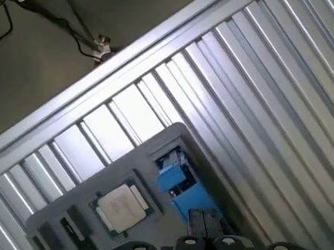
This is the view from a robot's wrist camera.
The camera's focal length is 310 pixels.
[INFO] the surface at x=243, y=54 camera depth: 33.2 centimeters
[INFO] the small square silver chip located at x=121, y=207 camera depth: 32.0 centimeters
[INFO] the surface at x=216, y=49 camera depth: 33.4 centimeters
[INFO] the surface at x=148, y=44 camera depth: 33.5 centimeters
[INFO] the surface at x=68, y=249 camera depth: 33.7 centimeters
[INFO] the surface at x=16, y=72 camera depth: 118.4 centimeters
